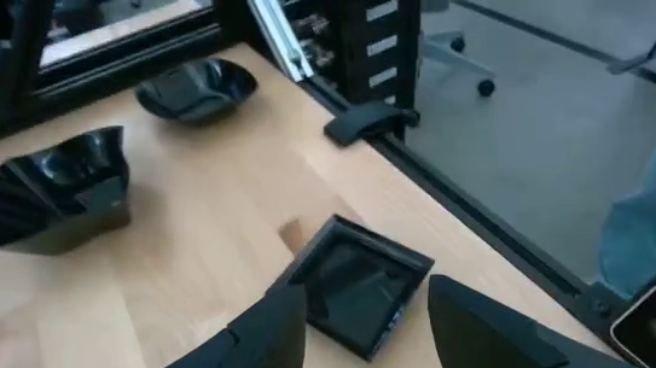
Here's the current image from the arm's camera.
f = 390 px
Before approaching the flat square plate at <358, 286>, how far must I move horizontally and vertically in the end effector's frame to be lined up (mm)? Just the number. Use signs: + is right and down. (5, 42)
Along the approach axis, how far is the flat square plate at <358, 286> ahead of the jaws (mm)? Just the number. 76
